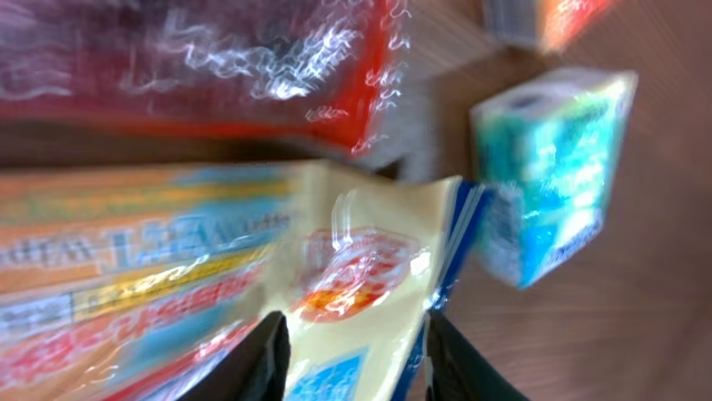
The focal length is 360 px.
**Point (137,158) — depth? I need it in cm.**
Roughly 8.6 centimeters

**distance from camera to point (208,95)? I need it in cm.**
Roughly 8.8 centimeters

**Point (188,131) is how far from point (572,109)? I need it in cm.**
Roughly 11.9 centimeters

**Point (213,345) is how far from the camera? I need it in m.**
Roughly 0.117 meters

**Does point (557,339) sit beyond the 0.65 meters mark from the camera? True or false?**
False

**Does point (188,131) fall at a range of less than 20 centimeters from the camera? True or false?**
True

